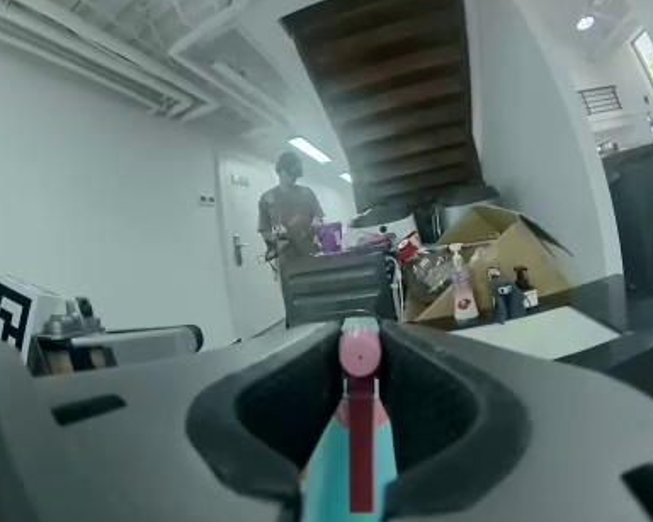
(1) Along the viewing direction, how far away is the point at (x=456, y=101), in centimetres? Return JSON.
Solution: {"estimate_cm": 176.3}
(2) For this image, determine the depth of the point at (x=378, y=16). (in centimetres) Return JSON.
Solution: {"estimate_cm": 122.0}
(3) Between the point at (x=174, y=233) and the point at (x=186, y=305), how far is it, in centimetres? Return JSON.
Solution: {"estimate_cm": 58.9}
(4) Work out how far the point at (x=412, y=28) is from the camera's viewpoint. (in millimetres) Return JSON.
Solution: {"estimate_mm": 1249}
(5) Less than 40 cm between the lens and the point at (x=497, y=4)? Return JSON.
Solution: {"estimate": false}
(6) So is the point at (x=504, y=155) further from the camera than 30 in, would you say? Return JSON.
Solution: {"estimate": true}
